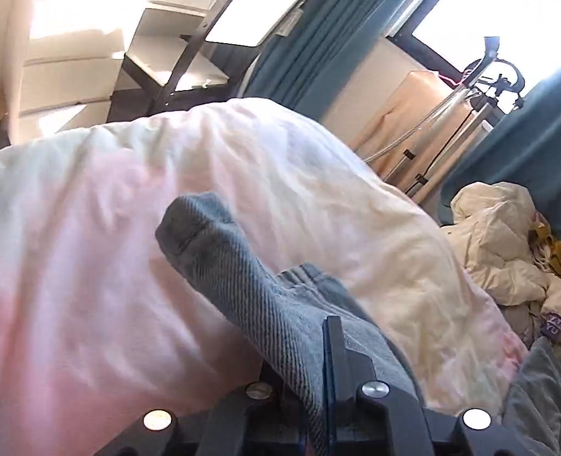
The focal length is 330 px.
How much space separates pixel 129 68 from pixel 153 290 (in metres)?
1.005

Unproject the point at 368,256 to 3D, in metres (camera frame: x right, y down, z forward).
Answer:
(0.098, 0.032, 0.360)

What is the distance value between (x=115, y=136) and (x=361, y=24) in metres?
1.339

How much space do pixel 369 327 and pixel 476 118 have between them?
104.2 cm

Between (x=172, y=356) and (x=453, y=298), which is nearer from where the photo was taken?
(x=172, y=356)

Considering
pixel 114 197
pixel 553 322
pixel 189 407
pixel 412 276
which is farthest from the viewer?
pixel 553 322

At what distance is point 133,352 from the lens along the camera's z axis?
0.174 metres

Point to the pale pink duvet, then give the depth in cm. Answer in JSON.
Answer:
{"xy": [59, 261], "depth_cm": 17.7}

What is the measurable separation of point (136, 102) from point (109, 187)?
105.7cm

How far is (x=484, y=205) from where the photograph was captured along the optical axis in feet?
3.042

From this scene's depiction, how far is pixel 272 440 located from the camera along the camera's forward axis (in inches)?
2.60

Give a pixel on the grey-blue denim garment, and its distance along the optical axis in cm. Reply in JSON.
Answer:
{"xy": [259, 299], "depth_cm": 10.1}

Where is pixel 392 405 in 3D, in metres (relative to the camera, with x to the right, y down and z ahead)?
(0.027, 0.043, 0.068)

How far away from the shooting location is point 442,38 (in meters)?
1.256

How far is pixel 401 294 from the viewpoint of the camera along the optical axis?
1.122 ft

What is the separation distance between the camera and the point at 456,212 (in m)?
1.023

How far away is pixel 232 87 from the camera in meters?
1.183

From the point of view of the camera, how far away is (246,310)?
0.100m

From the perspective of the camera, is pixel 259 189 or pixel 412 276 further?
pixel 412 276
